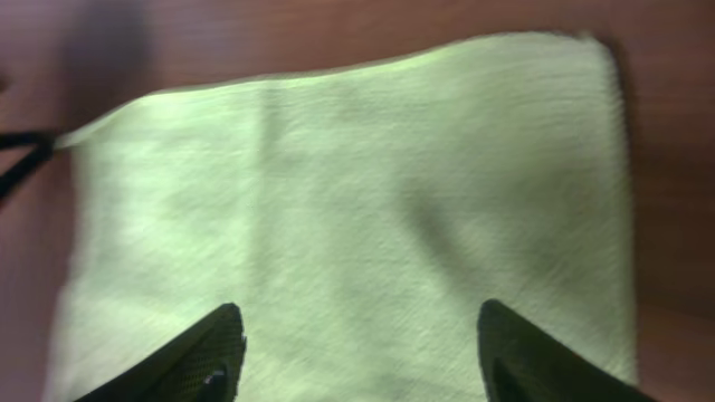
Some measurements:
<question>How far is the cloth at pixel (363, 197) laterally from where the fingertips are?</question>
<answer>Right 0.4 centimetres</answer>
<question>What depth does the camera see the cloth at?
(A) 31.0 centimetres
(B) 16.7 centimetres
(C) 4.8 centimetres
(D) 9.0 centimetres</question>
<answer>(B) 16.7 centimetres</answer>
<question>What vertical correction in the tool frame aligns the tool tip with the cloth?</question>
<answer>Up 0.3 centimetres</answer>
